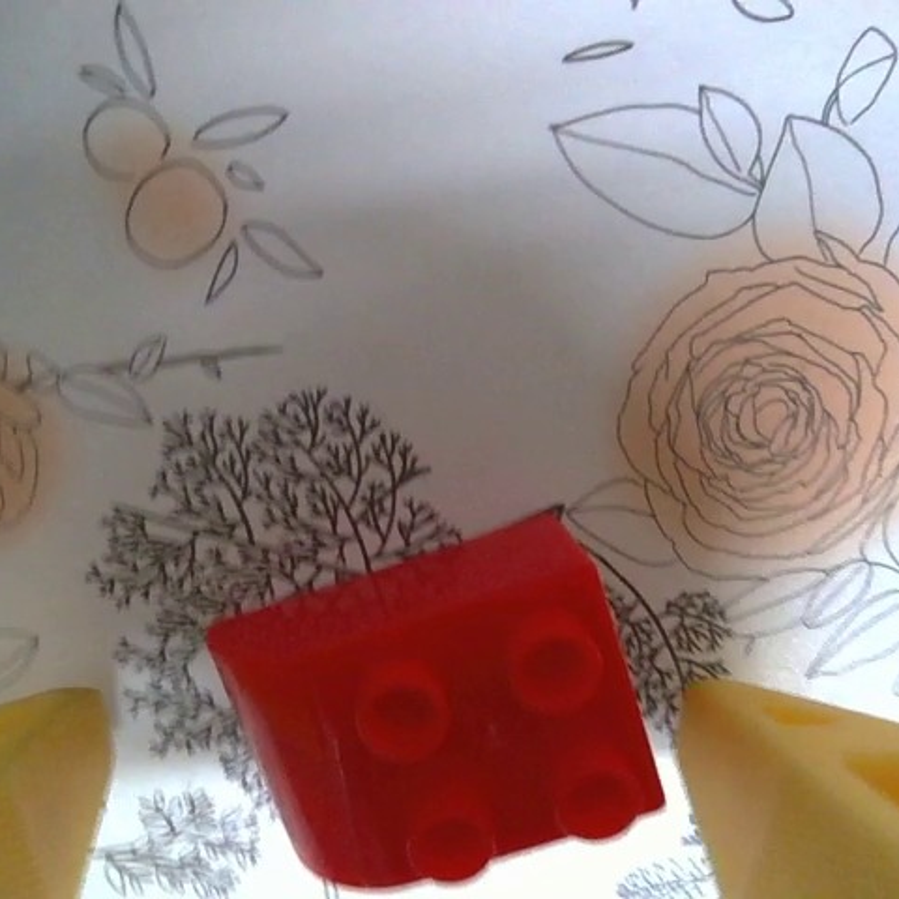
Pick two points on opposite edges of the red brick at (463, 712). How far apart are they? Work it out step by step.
Actual size ≈ 4.4 cm
Opposite edges: (267, 777), (625, 659)
Size in pixels = √((625 − 267)² + (777 − 659)²) = 377 px
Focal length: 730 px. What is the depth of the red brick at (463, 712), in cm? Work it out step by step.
Distance from the camera = focal length × actual size ÷ size in pixels = 730 × 4.4 ÷ 377 = 8.5 cm
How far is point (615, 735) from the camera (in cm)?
7.9
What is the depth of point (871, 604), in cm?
9.6
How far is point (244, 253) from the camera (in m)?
0.087
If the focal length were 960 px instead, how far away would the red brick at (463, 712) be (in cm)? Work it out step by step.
Distance from the camera = focal length × actual size ÷ size in pixels = 960 × 4.4 ÷ 377 = 11.2 cm
